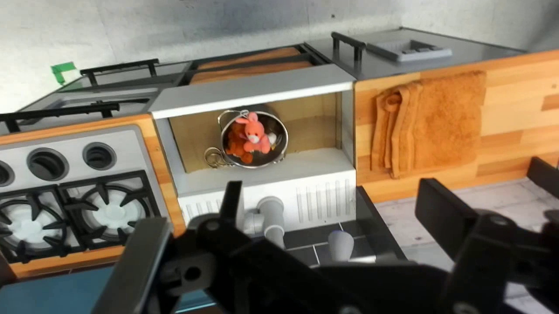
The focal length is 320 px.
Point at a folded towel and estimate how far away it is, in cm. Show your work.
Pixel: (450, 122)
Opposite edges: (372, 135), (481, 117)
Apparent span = √((481 − 372)² + (135 − 117)²) = 110 px
Real span ≈ 18.4 cm
Depth = focal length × real span / apparent span = 320 × 18.4 / 110 = 53.5 cm
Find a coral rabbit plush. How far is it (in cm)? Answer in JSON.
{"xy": [258, 145], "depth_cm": 57.6}
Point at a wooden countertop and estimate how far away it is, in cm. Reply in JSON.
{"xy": [515, 113], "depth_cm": 56.4}
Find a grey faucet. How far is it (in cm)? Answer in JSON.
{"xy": [271, 213], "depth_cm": 55.0}
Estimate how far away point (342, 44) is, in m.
0.86
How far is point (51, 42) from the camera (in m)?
0.95
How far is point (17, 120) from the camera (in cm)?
54.4
